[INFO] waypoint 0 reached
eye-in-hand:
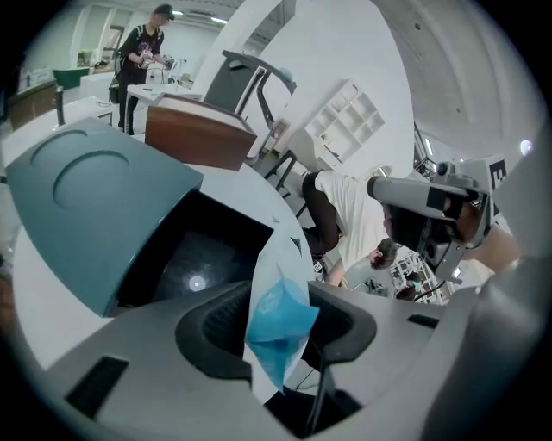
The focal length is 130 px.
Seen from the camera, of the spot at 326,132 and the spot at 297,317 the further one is the spot at 326,132.
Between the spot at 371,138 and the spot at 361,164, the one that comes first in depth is the spot at 371,138.
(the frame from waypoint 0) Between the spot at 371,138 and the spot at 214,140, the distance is 124 inches.
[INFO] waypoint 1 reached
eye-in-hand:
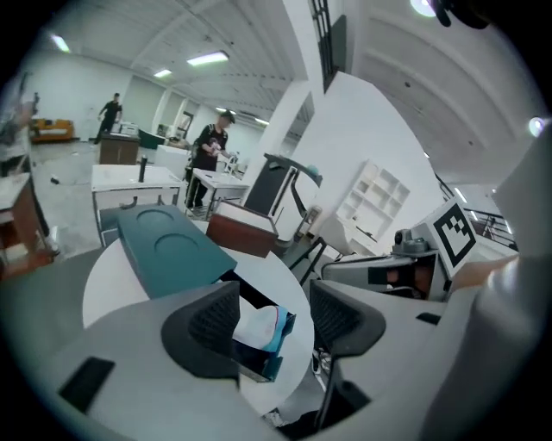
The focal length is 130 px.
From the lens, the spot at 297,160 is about 108 inches away.
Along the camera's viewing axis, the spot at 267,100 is 125 inches out.
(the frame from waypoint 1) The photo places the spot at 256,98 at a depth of 130 inches.
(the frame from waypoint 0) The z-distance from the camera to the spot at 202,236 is 7 inches.
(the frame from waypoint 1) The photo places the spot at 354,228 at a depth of 83 inches.
